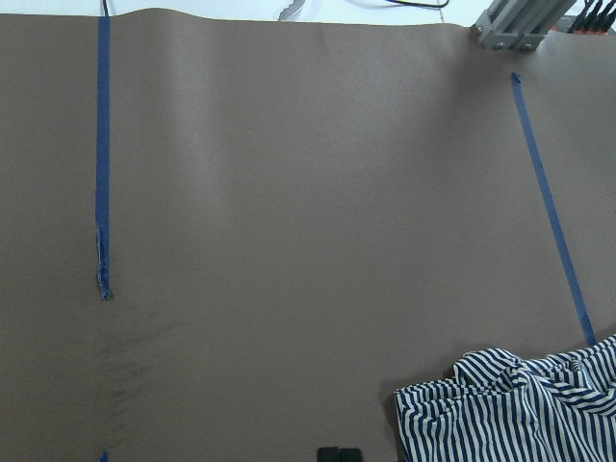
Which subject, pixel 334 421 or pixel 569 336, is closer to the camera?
pixel 334 421

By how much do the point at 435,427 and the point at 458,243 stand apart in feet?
0.505

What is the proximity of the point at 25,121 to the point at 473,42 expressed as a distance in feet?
1.405

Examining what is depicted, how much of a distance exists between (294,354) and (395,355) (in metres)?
0.081

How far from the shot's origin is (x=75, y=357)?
1.034 feet

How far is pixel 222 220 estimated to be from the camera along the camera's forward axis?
364 mm

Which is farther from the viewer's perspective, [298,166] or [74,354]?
[298,166]

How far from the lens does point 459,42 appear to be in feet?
1.524

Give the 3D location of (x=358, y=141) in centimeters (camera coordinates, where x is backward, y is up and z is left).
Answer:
(-40.9, 8.4, -4.6)

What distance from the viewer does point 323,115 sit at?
411 mm

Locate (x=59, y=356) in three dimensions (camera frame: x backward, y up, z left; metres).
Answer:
(-0.313, -0.086, 0.175)

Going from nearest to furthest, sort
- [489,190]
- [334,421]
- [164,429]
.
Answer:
[164,429], [334,421], [489,190]

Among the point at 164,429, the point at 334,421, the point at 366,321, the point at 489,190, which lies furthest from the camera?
the point at 489,190

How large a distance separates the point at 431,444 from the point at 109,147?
34.3cm

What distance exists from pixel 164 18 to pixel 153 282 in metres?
0.244

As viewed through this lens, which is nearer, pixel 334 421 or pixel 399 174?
pixel 334 421

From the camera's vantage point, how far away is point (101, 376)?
31.5 cm

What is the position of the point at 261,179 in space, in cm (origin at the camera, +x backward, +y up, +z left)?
(-38.1, 4.6, 4.0)

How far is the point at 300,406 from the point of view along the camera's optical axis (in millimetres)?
333

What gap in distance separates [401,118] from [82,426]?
36.2 cm

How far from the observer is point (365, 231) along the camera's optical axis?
0.382 meters

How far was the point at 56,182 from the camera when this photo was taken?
0.349 metres

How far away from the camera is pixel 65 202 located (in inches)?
13.60
